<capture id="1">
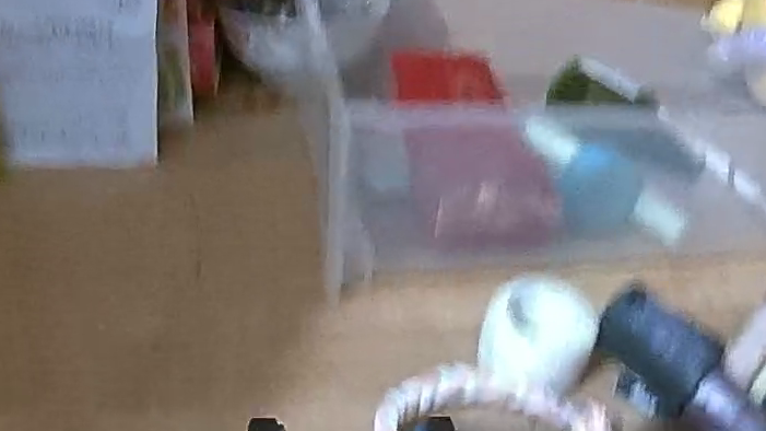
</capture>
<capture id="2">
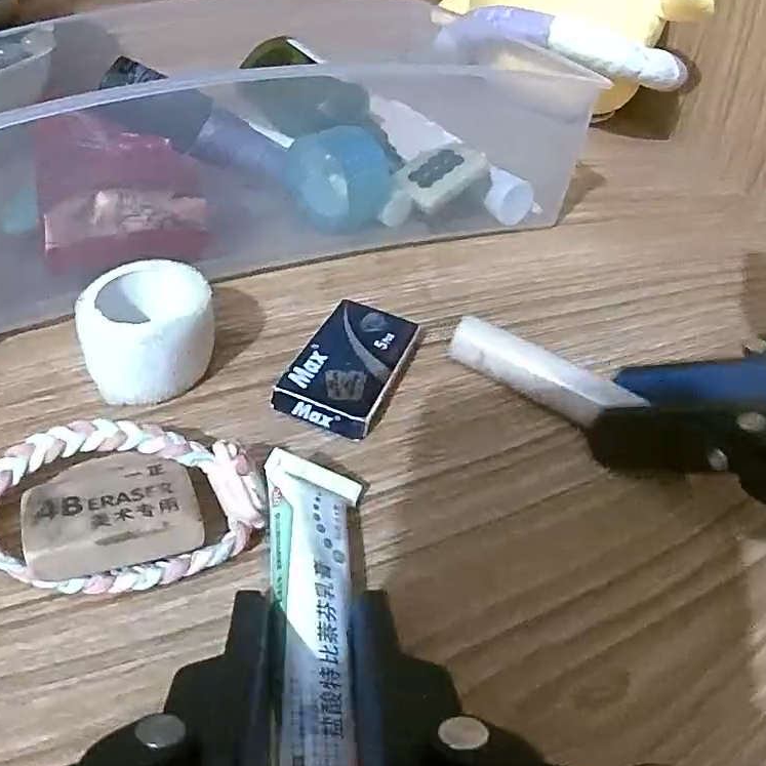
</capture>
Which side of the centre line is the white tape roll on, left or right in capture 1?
right
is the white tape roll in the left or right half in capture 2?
left
